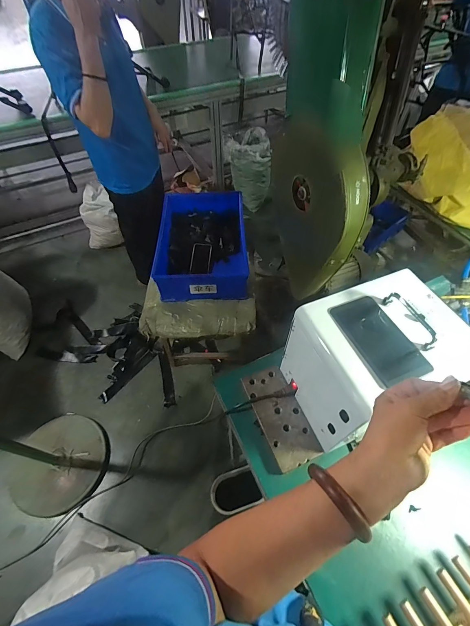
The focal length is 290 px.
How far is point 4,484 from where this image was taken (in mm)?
1396

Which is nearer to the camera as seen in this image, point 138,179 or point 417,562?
point 417,562

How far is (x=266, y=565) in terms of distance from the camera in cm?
27.9

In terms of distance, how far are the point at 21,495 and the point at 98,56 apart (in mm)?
1774

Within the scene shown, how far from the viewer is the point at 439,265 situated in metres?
2.009

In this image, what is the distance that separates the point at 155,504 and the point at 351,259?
1.397 meters

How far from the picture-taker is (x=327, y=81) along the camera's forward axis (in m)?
0.668

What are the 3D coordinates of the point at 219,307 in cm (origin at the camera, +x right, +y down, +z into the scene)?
(-6.0, -2.0, 115.0)

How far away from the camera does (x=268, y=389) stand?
0.708 metres

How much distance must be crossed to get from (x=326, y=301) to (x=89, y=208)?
208.2 centimetres

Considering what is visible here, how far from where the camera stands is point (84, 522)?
50.15 inches

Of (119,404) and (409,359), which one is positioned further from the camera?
(119,404)

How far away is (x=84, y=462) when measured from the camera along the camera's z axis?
1.390 m

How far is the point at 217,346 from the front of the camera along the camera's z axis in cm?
168.2

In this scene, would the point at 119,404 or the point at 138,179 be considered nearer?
the point at 138,179

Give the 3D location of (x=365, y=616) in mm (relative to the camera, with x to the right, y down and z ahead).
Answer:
(225, 524, 504)

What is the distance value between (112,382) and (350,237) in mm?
1471

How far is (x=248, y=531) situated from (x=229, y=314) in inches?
33.87

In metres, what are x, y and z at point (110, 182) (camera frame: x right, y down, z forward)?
(-0.572, -0.600, 1.344)

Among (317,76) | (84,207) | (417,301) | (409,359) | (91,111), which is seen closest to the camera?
(409,359)

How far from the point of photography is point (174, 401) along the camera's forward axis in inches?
61.56

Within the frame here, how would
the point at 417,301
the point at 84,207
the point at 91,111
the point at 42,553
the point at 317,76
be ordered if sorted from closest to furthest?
the point at 417,301 < the point at 317,76 < the point at 91,111 < the point at 42,553 < the point at 84,207

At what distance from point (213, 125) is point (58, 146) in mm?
1096
